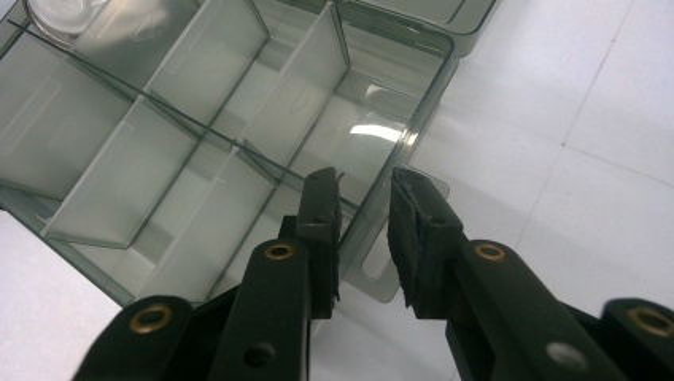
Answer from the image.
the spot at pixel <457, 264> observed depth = 72 mm
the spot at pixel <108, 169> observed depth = 132 mm
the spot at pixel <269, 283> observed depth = 61 mm
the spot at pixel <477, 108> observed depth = 146 mm
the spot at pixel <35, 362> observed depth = 155 mm
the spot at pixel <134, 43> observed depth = 166 mm
